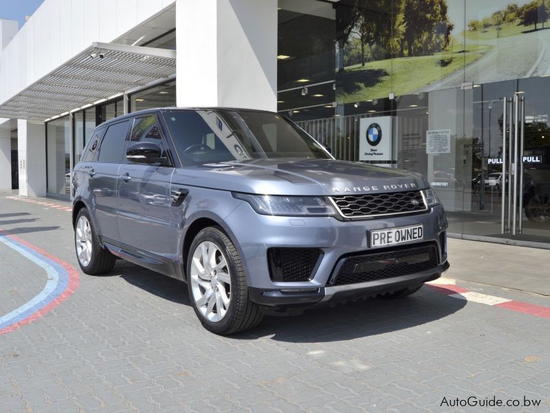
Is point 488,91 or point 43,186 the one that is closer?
point 488,91

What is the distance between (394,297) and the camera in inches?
197

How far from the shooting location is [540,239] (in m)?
8.84

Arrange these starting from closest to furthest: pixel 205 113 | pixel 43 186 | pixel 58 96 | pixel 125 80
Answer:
pixel 205 113 → pixel 125 80 → pixel 58 96 → pixel 43 186

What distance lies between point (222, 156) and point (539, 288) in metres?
3.65

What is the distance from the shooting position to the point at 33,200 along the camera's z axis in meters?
25.4

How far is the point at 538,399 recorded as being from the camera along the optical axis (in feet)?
9.61

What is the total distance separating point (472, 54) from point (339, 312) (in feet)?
23.0

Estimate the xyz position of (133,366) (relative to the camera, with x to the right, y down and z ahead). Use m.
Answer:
(-0.93, 1.05, 3.53)

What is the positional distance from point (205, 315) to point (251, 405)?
1334 mm

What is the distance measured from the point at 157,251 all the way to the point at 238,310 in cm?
126

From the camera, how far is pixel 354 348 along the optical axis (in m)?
3.76

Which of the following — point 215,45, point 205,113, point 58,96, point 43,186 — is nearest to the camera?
point 205,113

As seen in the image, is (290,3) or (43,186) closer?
(290,3)

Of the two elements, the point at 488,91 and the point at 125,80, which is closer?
the point at 488,91

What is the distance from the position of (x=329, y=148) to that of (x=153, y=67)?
935cm

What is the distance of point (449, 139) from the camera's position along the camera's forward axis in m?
10.1

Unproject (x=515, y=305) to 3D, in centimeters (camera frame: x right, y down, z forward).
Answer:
(222, 92, 498)

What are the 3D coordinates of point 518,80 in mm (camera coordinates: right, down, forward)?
(4114, -2135, 9125)

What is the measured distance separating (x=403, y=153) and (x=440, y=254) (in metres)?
6.99

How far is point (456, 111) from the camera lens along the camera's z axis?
10039 millimetres

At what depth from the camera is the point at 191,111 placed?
201 inches

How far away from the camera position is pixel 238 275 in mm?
3748
